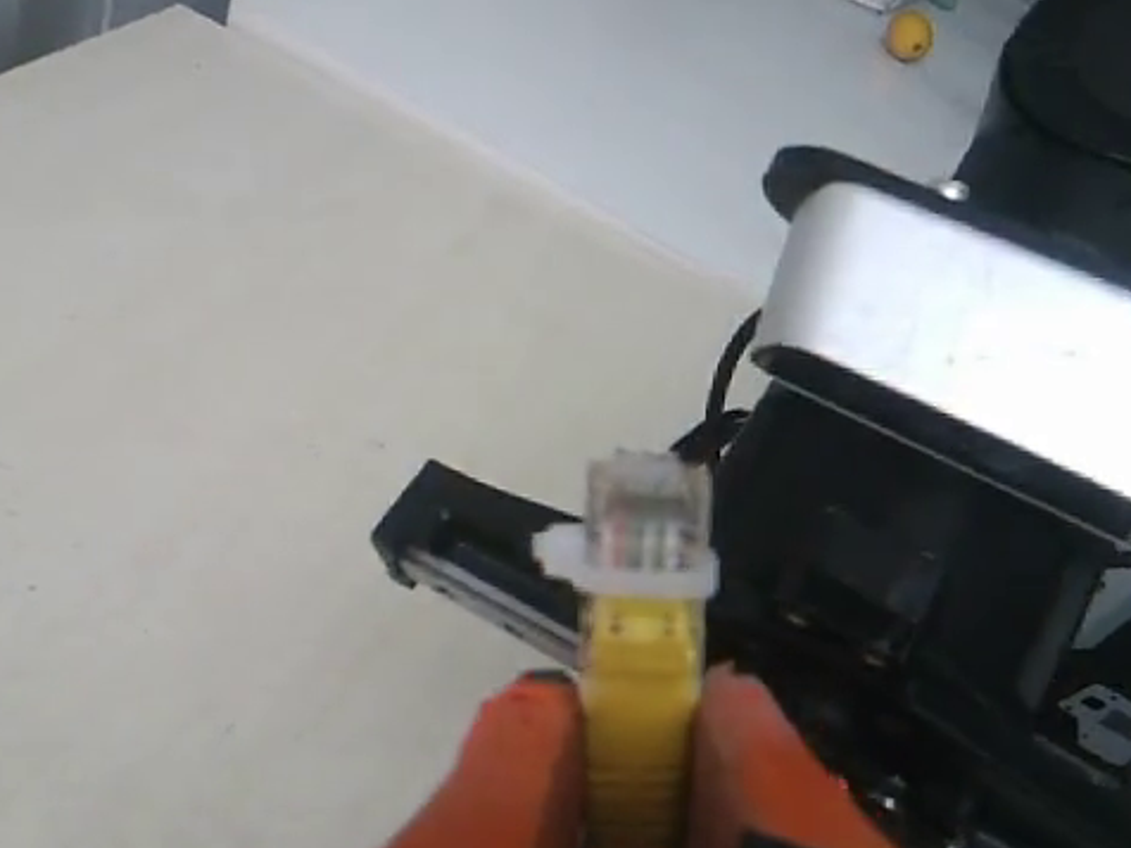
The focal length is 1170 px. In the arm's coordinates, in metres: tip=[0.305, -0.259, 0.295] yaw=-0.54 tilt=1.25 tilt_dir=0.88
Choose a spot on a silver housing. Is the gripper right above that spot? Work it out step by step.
Silver housing: at (1058, 390)
Going straight down, the gripper lands at: (643, 752)
Offset right in the picture ≈ 0.060 m
Offset up in the picture ≈ 0.069 m
Picture right, in the arm's axes = (cos(yaw), sin(yaw)) = (cos(-0.54), sin(-0.54)) = (0.858, -0.514)
Picture up, in the arm's axes = (-sin(yaw), cos(yaw)) = (0.514, 0.858)
Move = offset right · picture right + offset up · picture up = 0.060 · (0.858, -0.514) + 0.069 · (0.514, 0.858) = (0.087, 0.028) m
Goal = tip + move = (0.305, -0.259) + (0.087, 0.028) = (0.392, -0.231) m
Length of the move = √(0.087² + 0.028²) = 0.091 m
Lined up (within 0.02 m)? 0.091 ≥ 0.02, so no
